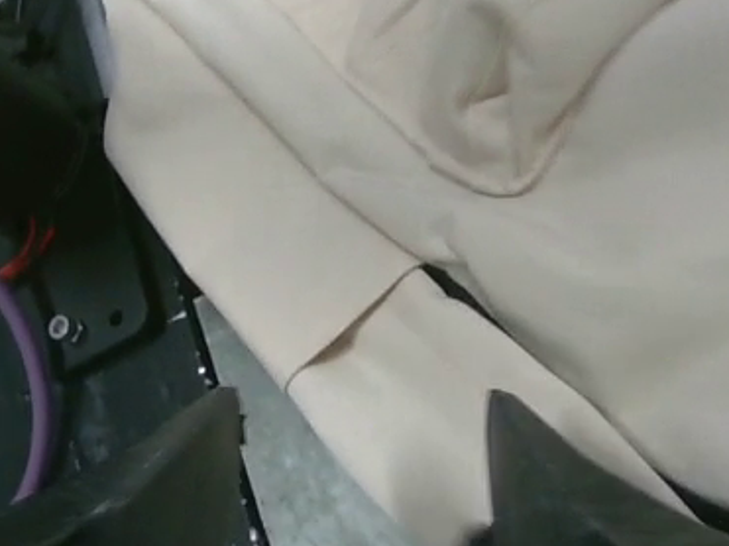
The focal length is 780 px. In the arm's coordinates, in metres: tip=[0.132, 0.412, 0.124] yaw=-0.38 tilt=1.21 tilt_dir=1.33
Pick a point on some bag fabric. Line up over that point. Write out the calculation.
Bag fabric: pixel (672, 93)
Where the gripper would land: (444, 445)
Offset right in the image ≈ 0.065 m
Offset up in the image ≈ 0.092 m
Image right, in the arm's axes = (cos(yaw), sin(yaw)) = (cos(-0.38), sin(-0.38)) = (0.929, -0.371)
Image up, in the arm's axes = (-sin(yaw), cos(yaw)) = (0.371, 0.929)
Move = offset right * image right + offset up * image up = 0.065 * (0.929, -0.371) + 0.092 * (0.371, 0.929) = (0.095, 0.061) m
Goal = tip + move = (0.132, 0.412) + (0.095, 0.061) = (0.227, 0.473) m
Length of the move = sqrt(0.095^2 + 0.061^2) = 0.113 m
Lined up before the move (within 0.02 m)? 0.113 >= 0.02, so no
